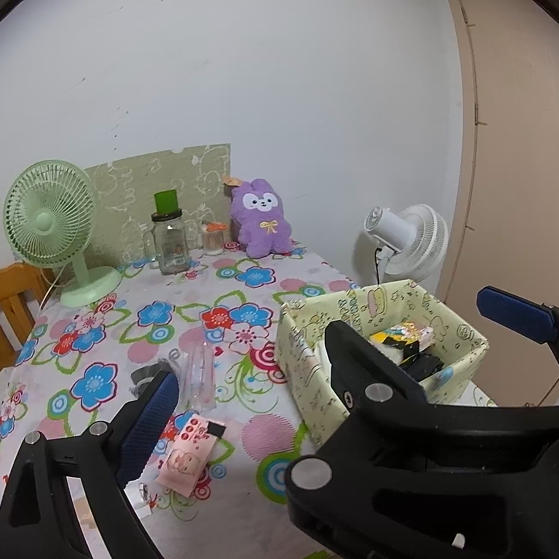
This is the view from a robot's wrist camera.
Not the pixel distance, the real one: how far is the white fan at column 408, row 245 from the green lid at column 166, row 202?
702 millimetres
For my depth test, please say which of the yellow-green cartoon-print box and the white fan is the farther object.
the white fan
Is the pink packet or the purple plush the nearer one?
the pink packet
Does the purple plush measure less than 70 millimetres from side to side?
no
